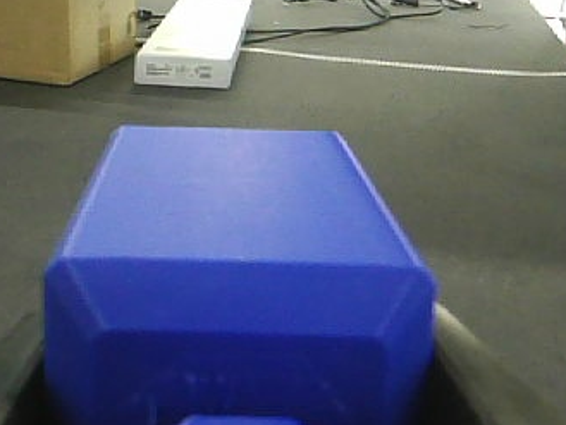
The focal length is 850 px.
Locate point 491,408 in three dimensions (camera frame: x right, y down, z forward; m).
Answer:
(0.022, 0.021, 0.094)

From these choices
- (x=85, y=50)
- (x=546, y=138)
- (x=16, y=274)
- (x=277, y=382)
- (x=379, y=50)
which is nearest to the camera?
(x=277, y=382)

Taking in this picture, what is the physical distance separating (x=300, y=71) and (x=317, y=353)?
1272mm

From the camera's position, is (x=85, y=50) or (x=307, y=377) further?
(x=85, y=50)

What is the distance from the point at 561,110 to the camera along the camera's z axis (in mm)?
1207

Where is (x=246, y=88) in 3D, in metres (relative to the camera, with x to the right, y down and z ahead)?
(-0.052, -0.181, 1.225)

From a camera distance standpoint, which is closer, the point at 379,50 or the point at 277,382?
the point at 277,382

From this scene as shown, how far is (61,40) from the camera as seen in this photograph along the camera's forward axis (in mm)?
1150

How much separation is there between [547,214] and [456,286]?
203 mm

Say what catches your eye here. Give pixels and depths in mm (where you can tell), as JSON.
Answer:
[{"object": "white cable", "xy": [434, 67]}, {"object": "flat white box", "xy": [195, 38], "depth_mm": 1301}]

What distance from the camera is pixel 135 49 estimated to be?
1.41 m

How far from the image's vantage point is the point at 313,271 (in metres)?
0.10

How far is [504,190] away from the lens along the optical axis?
904 mm

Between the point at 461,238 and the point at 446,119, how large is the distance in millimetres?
384

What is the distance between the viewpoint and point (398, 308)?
3.85 inches

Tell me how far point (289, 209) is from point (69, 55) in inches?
43.65

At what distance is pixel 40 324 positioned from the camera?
0.11 m

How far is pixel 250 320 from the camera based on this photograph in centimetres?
9.3
